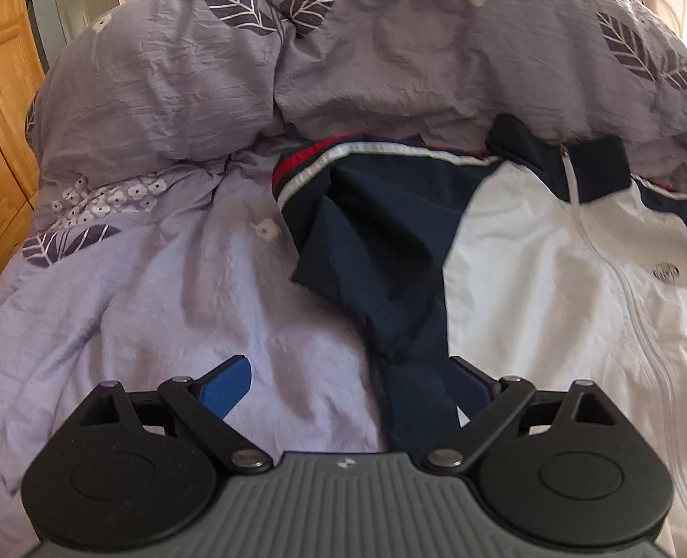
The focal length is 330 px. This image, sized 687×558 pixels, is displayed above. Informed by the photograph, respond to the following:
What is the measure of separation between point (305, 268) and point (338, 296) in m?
0.039

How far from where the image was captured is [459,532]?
0.134 ft

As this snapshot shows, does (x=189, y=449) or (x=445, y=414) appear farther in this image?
(x=445, y=414)

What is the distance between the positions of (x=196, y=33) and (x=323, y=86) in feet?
0.567

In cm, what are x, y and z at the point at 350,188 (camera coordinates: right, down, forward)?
(0.6, -8.4, 30.3)

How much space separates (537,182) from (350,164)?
0.222 metres

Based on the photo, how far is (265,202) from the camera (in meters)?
0.377

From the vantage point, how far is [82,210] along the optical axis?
36.0cm

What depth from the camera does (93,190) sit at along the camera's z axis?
37.3 cm

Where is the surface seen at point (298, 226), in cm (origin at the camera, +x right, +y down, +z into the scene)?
(-4.1, -4.9, 30.6)

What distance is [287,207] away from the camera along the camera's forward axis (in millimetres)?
311

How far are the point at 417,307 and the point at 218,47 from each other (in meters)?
0.357

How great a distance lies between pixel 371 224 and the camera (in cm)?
30.2

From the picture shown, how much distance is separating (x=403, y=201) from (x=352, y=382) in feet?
0.552

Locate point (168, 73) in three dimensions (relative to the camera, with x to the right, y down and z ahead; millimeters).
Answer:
(-207, -243, 297)

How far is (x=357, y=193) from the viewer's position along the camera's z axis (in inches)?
11.89

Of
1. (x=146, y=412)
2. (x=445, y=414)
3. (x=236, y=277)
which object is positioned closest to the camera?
(x=146, y=412)

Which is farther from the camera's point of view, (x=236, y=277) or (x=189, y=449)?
(x=236, y=277)

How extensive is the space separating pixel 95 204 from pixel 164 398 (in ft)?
1.393

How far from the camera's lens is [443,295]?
0.269 m

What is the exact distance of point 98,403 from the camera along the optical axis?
74mm

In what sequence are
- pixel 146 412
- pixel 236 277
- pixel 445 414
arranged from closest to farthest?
pixel 146 412 → pixel 445 414 → pixel 236 277

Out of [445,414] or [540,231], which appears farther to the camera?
[540,231]
